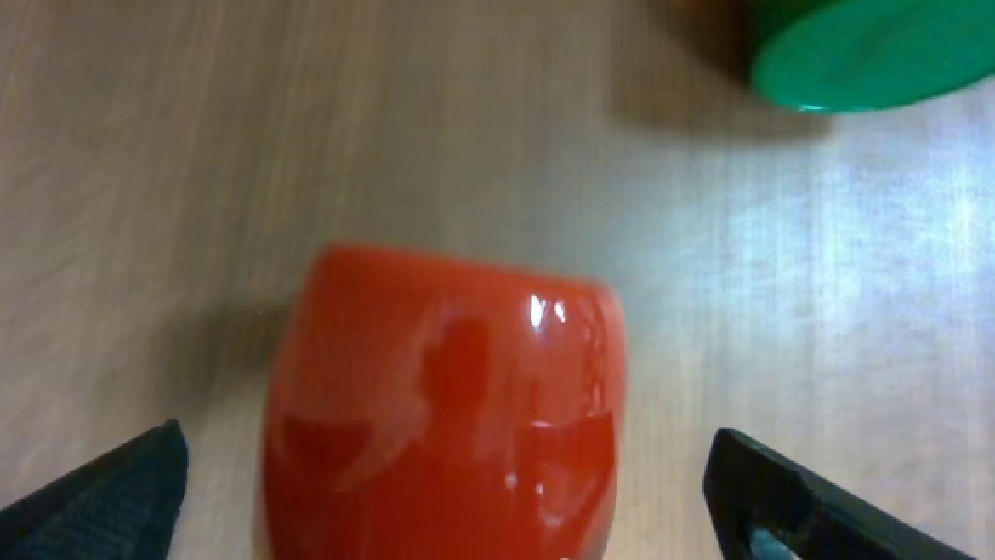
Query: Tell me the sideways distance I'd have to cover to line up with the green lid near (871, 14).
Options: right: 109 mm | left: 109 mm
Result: right: 109 mm
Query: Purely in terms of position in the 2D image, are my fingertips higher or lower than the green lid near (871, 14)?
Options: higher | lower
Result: lower
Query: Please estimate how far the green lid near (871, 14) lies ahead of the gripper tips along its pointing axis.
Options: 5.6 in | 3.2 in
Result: 3.2 in
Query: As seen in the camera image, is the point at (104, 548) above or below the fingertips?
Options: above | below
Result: below
